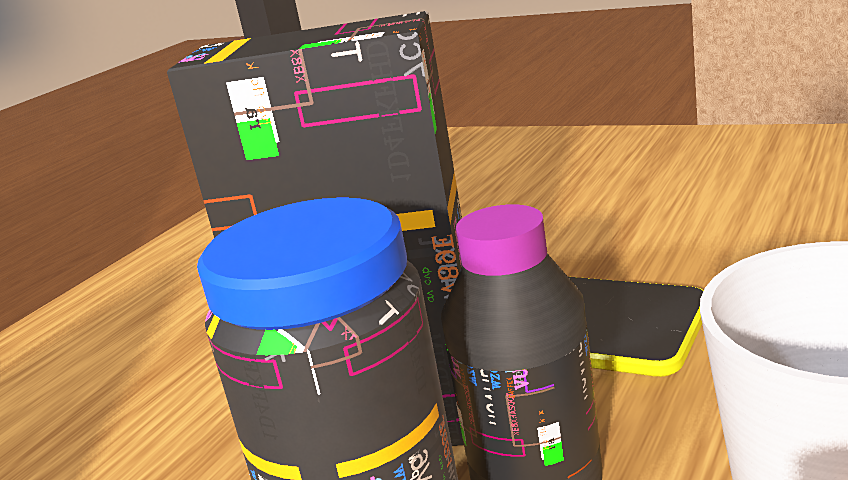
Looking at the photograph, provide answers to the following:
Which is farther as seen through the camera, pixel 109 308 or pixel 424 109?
pixel 109 308

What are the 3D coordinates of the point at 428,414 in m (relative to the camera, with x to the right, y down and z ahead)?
(0.001, 0.051, 0.262)

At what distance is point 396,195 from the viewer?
0.331 metres

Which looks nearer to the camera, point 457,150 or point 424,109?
point 424,109

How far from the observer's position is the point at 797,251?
273 mm

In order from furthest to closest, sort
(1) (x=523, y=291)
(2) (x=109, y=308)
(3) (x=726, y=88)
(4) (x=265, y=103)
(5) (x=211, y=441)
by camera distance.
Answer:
1. (3) (x=726, y=88)
2. (2) (x=109, y=308)
3. (5) (x=211, y=441)
4. (4) (x=265, y=103)
5. (1) (x=523, y=291)

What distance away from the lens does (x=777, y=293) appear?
276 mm

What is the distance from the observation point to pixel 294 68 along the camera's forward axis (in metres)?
0.315

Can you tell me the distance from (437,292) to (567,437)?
2.88 inches

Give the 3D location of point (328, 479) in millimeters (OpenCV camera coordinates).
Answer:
(-27, 67, 251)

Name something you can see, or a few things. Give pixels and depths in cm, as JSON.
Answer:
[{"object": "jar", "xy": [326, 345], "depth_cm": 23.5}]

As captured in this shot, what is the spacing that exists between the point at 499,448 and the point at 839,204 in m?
0.313

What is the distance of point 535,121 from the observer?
3.032 m

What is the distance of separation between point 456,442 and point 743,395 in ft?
0.536

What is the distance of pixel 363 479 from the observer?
252 mm

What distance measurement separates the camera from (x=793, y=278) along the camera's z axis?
0.903 ft

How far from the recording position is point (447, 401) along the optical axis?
36.7 centimetres

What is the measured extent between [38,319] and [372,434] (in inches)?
15.45
